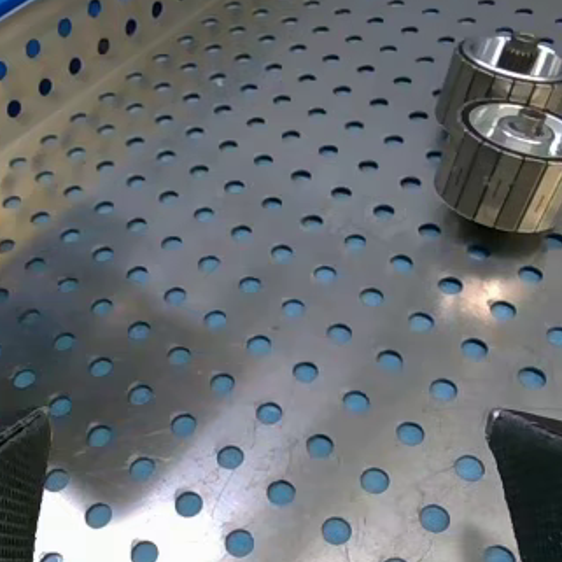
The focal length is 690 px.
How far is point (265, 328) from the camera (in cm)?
18.2
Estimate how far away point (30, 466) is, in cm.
9.5
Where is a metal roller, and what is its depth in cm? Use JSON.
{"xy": [515, 160], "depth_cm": 16.6}
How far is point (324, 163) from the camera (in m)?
0.217
